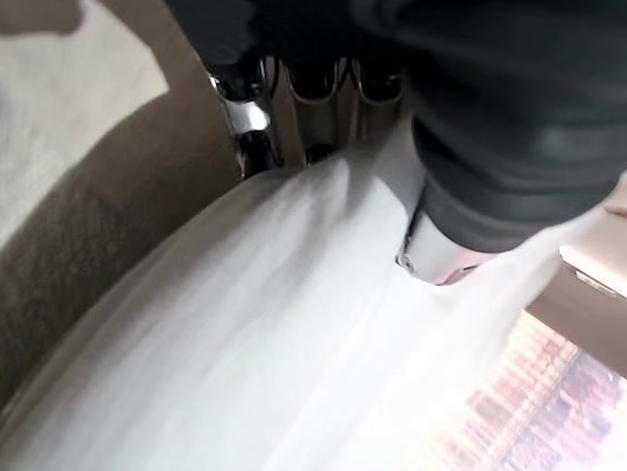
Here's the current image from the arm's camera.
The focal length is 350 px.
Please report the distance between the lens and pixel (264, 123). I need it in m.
0.103 m

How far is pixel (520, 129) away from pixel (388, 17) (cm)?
2.8 cm

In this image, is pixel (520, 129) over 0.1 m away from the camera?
Nope

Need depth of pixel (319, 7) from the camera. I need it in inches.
2.6 in

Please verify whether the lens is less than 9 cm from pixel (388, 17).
Yep

